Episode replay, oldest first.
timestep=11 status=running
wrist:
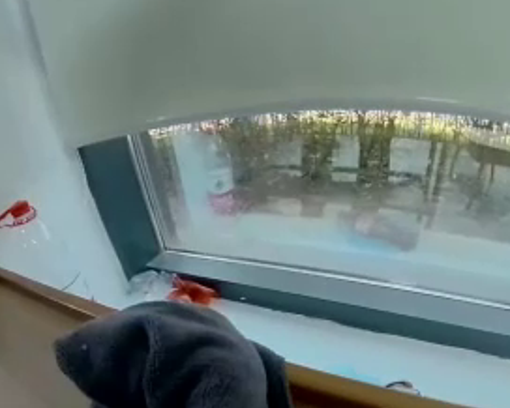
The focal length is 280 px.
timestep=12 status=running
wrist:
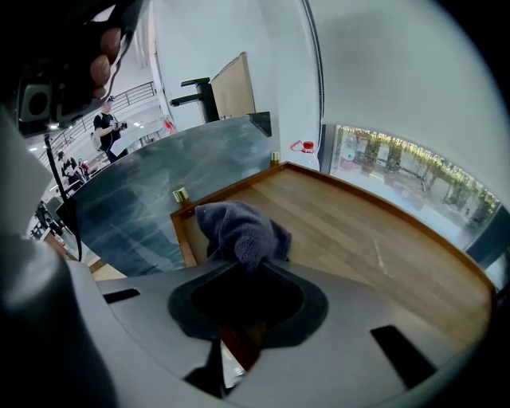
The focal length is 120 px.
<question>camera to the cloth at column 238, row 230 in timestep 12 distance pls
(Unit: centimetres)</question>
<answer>10.1 cm.</answer>
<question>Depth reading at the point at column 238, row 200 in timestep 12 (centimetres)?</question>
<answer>21.8 cm.</answer>
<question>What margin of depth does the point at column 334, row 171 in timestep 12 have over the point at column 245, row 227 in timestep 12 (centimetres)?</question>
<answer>49.8 cm.</answer>
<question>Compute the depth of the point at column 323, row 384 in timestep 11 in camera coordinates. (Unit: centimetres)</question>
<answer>10.6 cm.</answer>
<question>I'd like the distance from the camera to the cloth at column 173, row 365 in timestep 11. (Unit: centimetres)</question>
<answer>8.5 cm.</answer>
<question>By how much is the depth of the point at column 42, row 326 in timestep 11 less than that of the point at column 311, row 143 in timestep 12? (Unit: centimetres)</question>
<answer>15.5 cm.</answer>
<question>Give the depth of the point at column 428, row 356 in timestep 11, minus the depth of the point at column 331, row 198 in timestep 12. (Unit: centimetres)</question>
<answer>18.7 cm.</answer>
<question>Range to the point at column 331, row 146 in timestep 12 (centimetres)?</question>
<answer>48.1 cm.</answer>
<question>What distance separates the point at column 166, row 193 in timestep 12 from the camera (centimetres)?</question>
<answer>19.9 cm.</answer>
